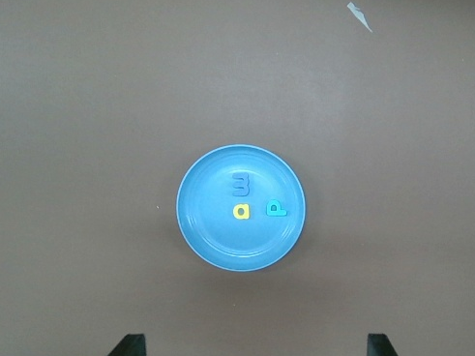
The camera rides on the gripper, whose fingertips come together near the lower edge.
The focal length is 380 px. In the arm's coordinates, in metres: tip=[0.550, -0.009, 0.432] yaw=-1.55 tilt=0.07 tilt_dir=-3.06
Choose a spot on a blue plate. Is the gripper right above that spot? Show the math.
Blue plate: at (241, 208)
Spot straight below the gripper: (274, 196)
Error right in the image ≈ -0.051 m
Error up in the image ≈ -0.019 m
Image right, in the arm's axes = (cos(yaw), sin(yaw)) = (cos(-1.55), sin(-1.55)) = (0.021, -1.000)
Image up, in the arm's axes = (-sin(yaw), cos(yaw)) = (1.000, 0.021)
Move = error right × image right + error up × image up = -0.051 × (0.021, -1.000) + (-0.019) × (1.000, 0.021) = (-0.020, 0.051) m
New position = tip + move = (0.550, -0.009) + (-0.020, 0.051) = (0.530, 0.042) m
Length of the move = √((-0.020)² + 0.051²) = 0.055 m
Lined up (within 0.02 m)? 0.055 ≥ 0.02, so no
